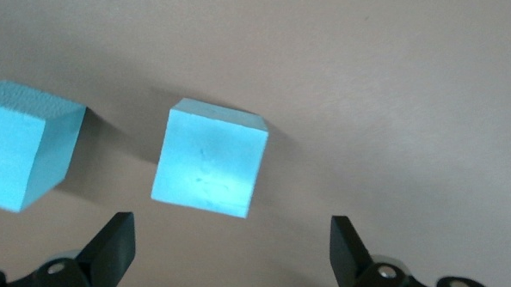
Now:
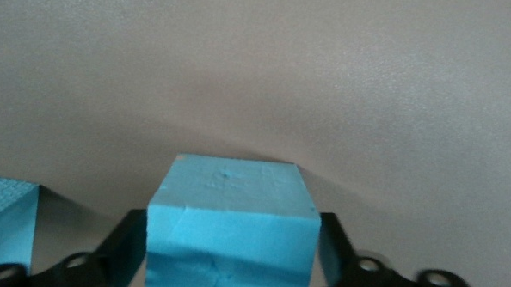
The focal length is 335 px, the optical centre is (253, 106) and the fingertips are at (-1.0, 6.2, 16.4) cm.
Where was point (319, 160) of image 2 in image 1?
[276, 115]
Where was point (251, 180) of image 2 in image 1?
[230, 115]
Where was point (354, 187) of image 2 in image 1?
[298, 138]
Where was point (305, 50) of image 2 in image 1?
[275, 41]
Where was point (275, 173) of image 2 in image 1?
[246, 115]
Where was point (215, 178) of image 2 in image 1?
[208, 110]
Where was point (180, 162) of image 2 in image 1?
[185, 100]
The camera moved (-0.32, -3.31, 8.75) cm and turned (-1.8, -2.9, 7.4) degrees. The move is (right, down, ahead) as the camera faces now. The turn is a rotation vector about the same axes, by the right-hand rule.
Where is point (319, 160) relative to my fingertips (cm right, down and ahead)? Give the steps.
In image 1: (276, 115)
Lens distortion: small
With the camera's turn undone = (276, 115) rotated by (1.8, 2.9, -7.4) degrees = (293, 100)
Shift in y = 100 − 160 = -60 px
Pixels from centre = 100 − 106 = -6 px
Depth = (focal length × move down − pixels from centre × move ahead) / shift = (335 × (-3.31) − (-6) × 8.75) / (-60) = (-1108.85 − (-52.5)) / (-60) = -1056.35 / (-60) = 17.6 cm
Right of the camera = (x − centre x) × depth / focal length = (319 − 253) × 17.6 / 335 = 3.5 cm
Down from the camera = (y − centre y) × depth / focal length = (160 − 106) × 17.6 / 335 = 2.8 cm
Offset = (right, down, depth) − fingertips = (3.5, 2.8, 17.6) − (-1.0, 6.2, 16.4) = (4.5, -3.4, 1.2) cm
Between the fingers? no
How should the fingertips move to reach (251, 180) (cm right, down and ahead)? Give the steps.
In image 1: (230, 115)
Lens distortion: small
With the camera's turn undone = (230, 115) rotated by (1.8, 2.9, -7.4) degrees = (248, 106)
Shift in y = 106 − 180 = -74 px
Pixels from centre = 106 − 106 = 0 px
Depth = (focal length × move down − pixels from centre × move ahead) / shift = (335 × (-3.31) − 0 × 8.75) / (-74) = (-1108.85 − 0) / (-74) = -1108.85 / (-74) = 15.0 cm
Right of the camera = (x − centre x) × depth / focal length = (251 − 253) × 15.0 / 335 = -0.1 cm
Down from the camera = (y − centre y) × depth / focal length = (180 − 106) × 15.0 / 335 = 3.3 cm
Offset = (right, down, depth) − fingertips = (-0.1, 3.3, 15.0) − (-1.0, 6.2, 16.4) = (0.9, -2.9, -1.4) cm
Between the fingers? no
